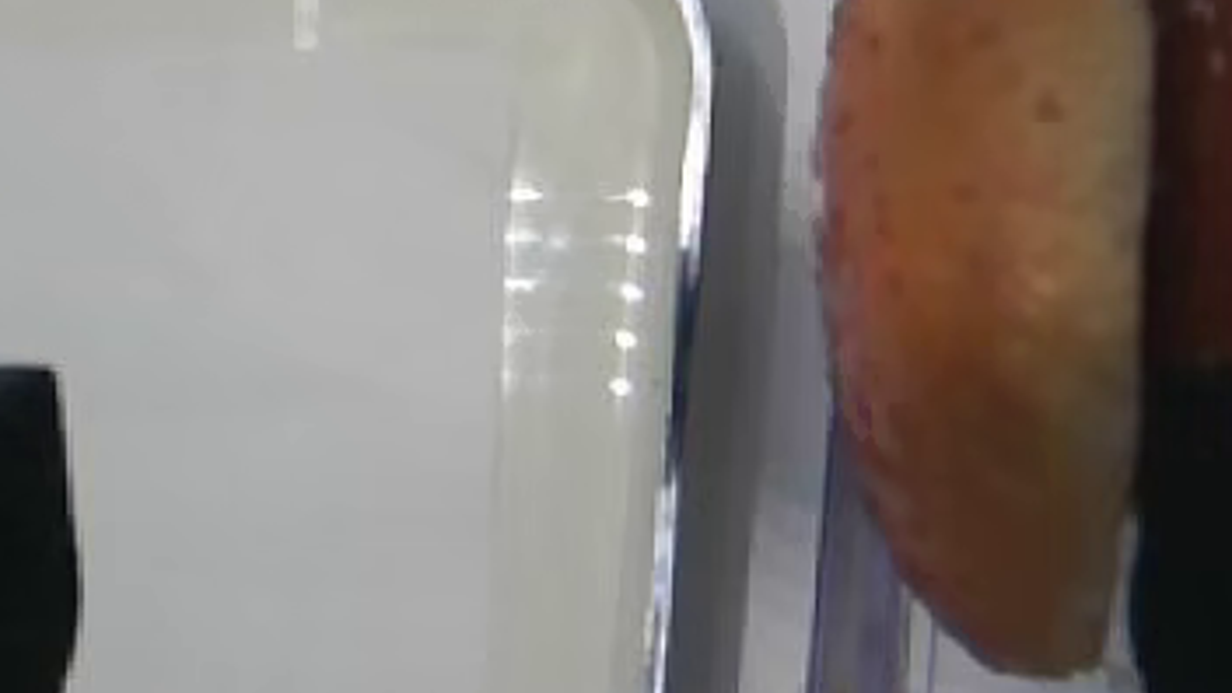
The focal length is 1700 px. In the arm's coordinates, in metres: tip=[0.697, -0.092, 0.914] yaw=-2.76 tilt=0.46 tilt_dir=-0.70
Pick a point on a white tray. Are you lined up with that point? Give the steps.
White tray: pixel (652, 393)
Where the gripper would land: (789, 321)
Offset right in the picture ≈ -0.019 m
Offset up in the picture ≈ -0.011 m
Picture right, in the arm's axes = (cos(yaw), sin(yaw)) = (cos(-2.76), sin(-2.76)) = (-0.928, -0.372)
Picture up, in the arm's axes = (-sin(yaw), cos(yaw)) = (0.372, -0.928)
Move = offset right × picture right + offset up × picture up = -0.019 × (-0.928, -0.372) + (-0.011) × (0.372, -0.928) = (0.014, 0.017) m
Goal = tip + move = (0.697, -0.092) + (0.014, 0.017) = (0.711, -0.075) m
Distance to move = √(0.014² + 0.017²) = 0.022 m
Lined up (within 0.02 m)? 0.022 ≥ 0.02, so no
